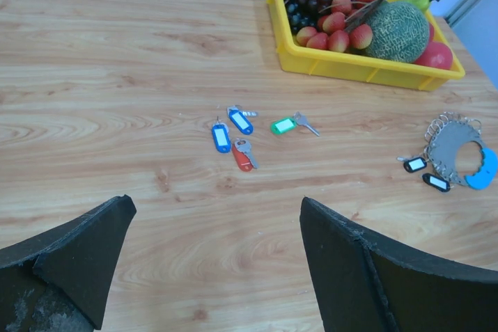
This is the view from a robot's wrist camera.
Would a rule saying the gripper must be to the right of the green tag at column 285, row 124, in the camera's view, be satisfied? no
Relative to the green tag at column 285, row 124, is a rightward gripper move in the camera view a move toward or away from it? toward
